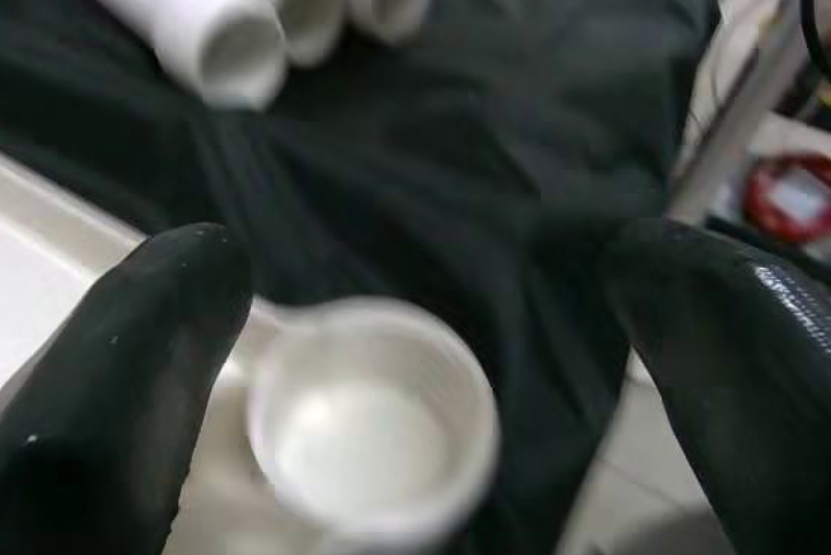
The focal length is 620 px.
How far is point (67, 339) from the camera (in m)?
0.064
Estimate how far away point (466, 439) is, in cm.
15.7
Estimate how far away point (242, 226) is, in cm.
23.6
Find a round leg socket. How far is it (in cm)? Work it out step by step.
Position in the image: (372, 436)
Opposite edges: (274, 489), (478, 364)
Apparent span = √((478 - 274)² + (489 - 364)²) = 239 px
Real span ≈ 5.9 cm
Depth = focal length × real span / apparent span = 620 × 5.9 / 239 = 15.3 cm
